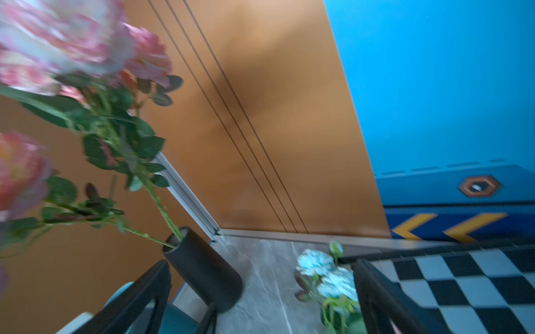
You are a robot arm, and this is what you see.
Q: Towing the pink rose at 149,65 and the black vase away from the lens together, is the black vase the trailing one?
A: no
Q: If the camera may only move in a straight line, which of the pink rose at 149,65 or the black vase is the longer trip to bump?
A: the black vase
